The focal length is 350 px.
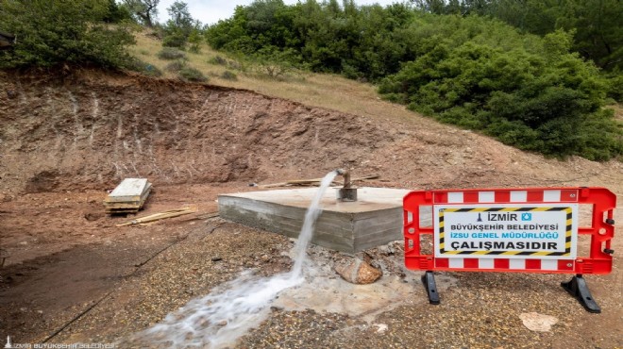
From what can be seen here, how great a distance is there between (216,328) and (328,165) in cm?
877

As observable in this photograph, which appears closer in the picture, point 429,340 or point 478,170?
point 429,340

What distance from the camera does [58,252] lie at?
5.57 metres

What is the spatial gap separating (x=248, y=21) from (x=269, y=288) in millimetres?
26143

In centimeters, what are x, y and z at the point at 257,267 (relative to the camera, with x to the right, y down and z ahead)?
(-71, 122, 465)

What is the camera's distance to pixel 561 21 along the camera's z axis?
2484 centimetres

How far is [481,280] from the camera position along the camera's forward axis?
4086 mm

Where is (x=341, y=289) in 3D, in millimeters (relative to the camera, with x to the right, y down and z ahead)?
(335, 1293, 3996)

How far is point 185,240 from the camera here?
230 inches

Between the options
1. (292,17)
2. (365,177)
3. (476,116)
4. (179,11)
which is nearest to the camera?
(365,177)

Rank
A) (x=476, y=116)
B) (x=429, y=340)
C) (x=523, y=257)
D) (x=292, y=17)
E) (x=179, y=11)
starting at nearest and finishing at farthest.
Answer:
1. (x=429, y=340)
2. (x=523, y=257)
3. (x=476, y=116)
4. (x=292, y=17)
5. (x=179, y=11)

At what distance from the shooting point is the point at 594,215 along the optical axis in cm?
354

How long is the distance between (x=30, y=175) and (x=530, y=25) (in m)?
34.1

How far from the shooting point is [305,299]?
12.4 ft

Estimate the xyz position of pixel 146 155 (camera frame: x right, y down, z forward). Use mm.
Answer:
(-5324, -625, 11461)

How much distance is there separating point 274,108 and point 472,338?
11372 millimetres

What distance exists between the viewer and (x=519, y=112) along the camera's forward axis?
1256 cm

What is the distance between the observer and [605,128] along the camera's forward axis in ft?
43.3

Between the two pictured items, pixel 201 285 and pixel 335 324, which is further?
pixel 201 285

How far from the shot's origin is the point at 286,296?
12.6ft

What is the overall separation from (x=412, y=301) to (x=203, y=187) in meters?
8.51

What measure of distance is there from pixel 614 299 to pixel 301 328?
10.5 ft

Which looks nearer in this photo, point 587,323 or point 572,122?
point 587,323
